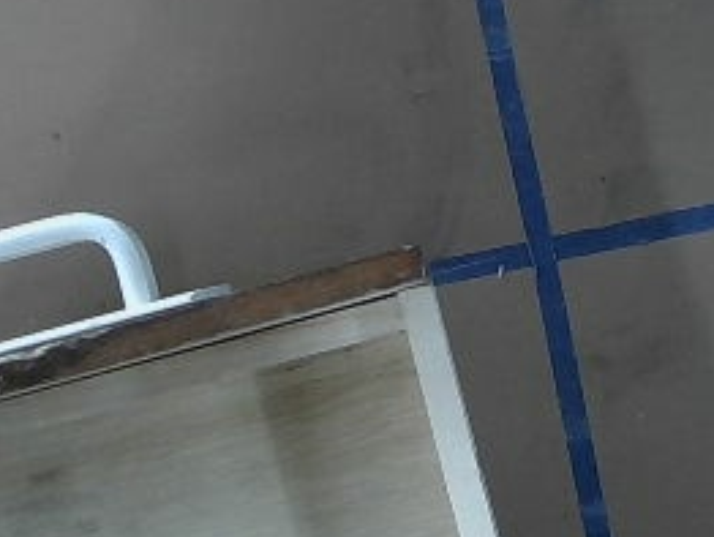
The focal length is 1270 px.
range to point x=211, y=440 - 385 millimetres
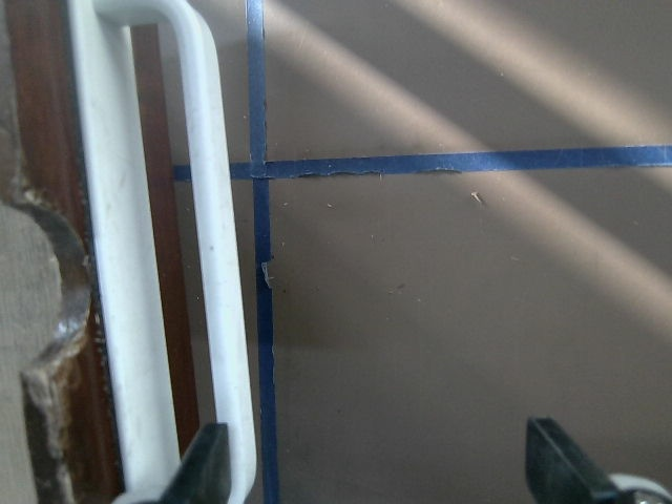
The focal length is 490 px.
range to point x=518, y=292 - 257 millimetres
